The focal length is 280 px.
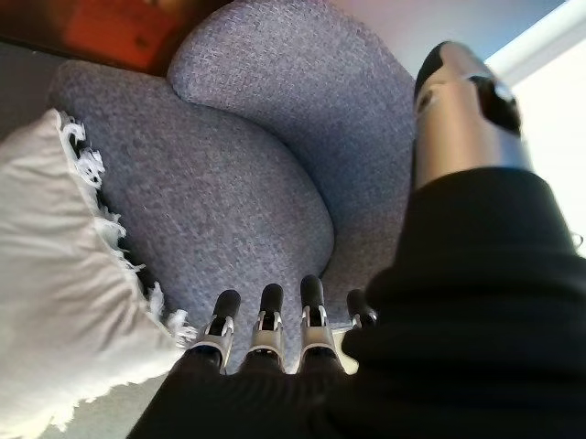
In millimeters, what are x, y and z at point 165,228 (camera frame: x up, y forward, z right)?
(-3, 404, -180)

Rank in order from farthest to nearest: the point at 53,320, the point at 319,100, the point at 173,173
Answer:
the point at 319,100 > the point at 173,173 > the point at 53,320

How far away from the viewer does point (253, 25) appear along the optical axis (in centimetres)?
53.0

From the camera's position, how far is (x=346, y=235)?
2.471 ft

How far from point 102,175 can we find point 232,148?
9.91 inches

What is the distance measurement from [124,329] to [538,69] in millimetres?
1497

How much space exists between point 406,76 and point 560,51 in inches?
28.16

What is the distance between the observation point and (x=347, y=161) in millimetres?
815

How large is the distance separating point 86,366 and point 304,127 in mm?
702

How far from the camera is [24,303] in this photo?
1.044 ft

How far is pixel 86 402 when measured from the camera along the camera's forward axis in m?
0.52

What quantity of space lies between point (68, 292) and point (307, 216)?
19.34 inches

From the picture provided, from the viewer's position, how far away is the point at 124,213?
0.41 m

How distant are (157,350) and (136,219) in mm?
181

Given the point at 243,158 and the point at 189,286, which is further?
the point at 243,158

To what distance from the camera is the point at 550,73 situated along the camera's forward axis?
1.04 m

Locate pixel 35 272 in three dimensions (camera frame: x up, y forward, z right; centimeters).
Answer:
(-5.3, 32.7, -29.6)

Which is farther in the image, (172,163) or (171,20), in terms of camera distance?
(171,20)

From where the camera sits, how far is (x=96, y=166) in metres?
0.40

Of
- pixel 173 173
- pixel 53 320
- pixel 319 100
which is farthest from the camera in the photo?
pixel 319 100

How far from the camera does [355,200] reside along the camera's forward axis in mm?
796

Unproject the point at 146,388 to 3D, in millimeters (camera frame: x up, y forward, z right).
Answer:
(-344, 601, -307)

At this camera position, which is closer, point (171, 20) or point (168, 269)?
point (168, 269)
